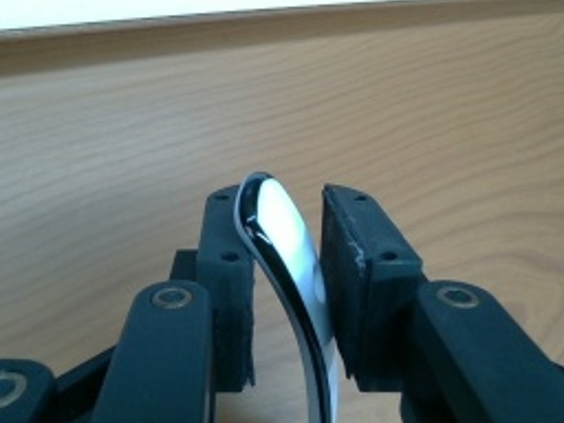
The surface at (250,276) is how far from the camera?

8.2 centimetres

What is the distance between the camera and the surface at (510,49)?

25.3 centimetres

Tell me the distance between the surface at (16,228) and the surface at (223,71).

8.3 centimetres

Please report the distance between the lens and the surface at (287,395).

14.6 centimetres

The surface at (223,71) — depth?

16.2 centimetres

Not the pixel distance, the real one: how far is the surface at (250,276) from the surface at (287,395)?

7.9 centimetres

